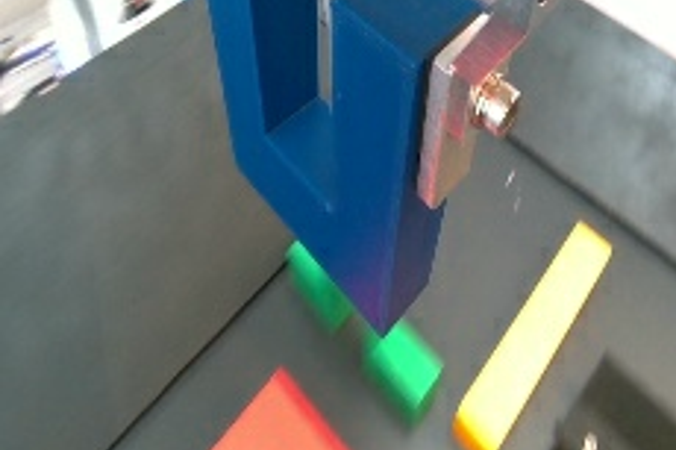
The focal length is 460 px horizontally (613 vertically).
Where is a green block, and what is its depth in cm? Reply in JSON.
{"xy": [401, 363], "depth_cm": 37.9}
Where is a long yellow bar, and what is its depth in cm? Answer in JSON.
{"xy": [498, 398], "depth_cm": 37.3}
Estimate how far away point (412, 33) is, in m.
0.123
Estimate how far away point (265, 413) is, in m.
0.348
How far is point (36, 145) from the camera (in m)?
0.350
